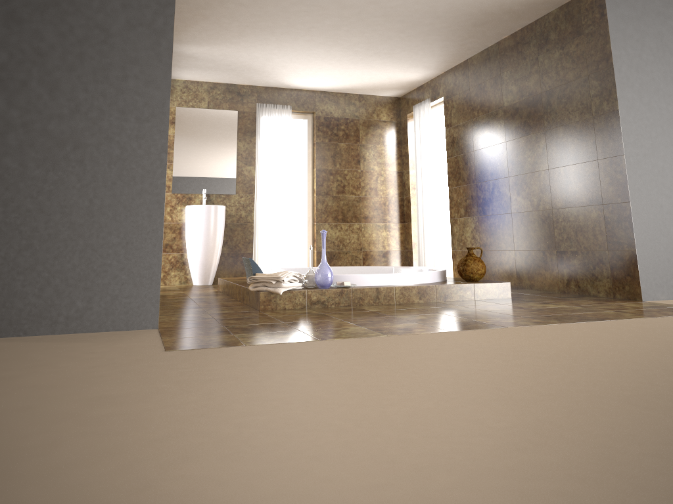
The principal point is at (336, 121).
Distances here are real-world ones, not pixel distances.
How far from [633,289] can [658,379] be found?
2.73m

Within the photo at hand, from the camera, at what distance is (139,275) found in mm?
3032

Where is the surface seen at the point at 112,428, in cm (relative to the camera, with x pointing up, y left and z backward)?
(-73, 53, -135)

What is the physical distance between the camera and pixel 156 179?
10.4ft

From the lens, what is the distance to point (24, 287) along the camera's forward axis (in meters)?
2.85

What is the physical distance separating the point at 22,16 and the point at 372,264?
18.0ft

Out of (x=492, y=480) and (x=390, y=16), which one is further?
(x=390, y=16)

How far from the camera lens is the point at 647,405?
1.48 m

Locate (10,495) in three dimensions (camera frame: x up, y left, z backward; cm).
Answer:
(-65, 56, -98)

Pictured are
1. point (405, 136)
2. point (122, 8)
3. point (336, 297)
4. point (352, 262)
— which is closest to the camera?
point (122, 8)

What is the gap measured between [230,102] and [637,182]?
15.7 ft

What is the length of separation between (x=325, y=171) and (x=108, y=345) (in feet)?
16.8

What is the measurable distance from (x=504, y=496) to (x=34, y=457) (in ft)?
3.04

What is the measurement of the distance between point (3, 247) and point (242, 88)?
470 centimetres

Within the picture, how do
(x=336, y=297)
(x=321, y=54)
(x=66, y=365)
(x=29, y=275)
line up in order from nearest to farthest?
(x=66, y=365)
(x=29, y=275)
(x=336, y=297)
(x=321, y=54)

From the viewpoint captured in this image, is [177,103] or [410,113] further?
[410,113]

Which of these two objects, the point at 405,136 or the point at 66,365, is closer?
the point at 66,365

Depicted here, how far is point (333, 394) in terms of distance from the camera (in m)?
1.64

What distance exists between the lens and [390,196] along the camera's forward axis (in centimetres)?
778

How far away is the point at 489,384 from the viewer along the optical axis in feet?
5.67

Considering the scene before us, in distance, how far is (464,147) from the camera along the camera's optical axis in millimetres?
6452

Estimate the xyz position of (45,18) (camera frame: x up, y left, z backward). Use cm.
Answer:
(57, 161, -315)

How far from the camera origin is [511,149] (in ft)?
18.5
